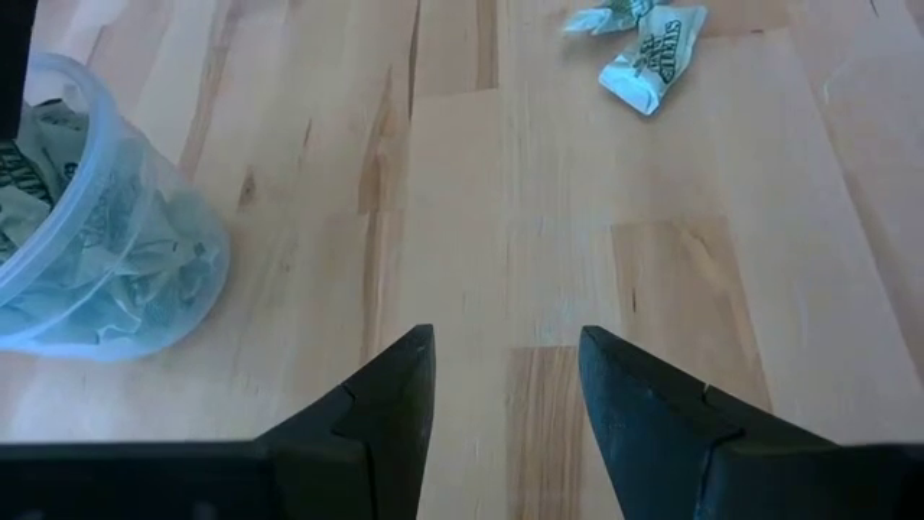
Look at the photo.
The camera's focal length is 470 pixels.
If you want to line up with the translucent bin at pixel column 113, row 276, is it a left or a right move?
Left!

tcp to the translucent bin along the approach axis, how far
Something like 4.9 centimetres.

